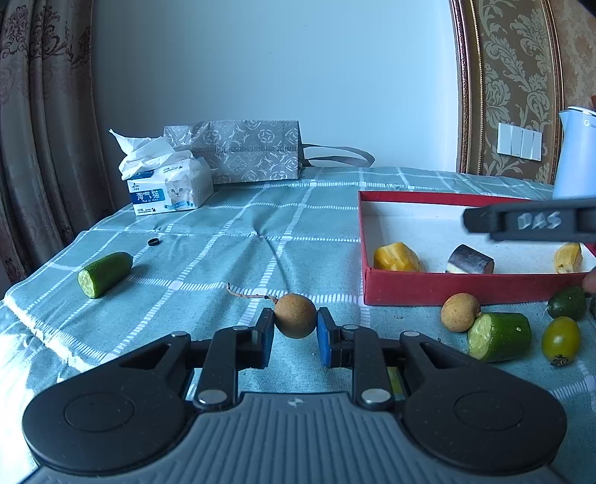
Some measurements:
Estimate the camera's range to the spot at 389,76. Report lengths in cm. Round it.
63
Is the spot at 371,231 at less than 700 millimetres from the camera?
yes
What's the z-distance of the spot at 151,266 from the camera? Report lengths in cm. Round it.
29
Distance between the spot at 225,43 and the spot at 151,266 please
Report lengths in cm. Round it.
75
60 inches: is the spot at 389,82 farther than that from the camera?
no
